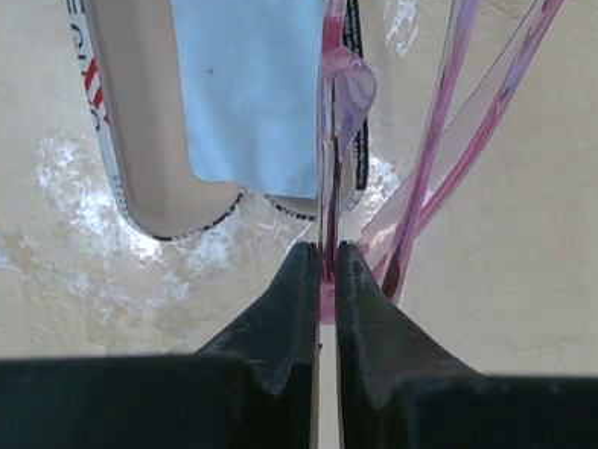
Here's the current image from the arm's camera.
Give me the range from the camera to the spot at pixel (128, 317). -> ~29.5 cm
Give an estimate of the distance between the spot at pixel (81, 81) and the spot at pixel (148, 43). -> ~4.1 cm
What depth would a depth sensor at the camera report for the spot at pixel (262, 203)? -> ~27.8 cm
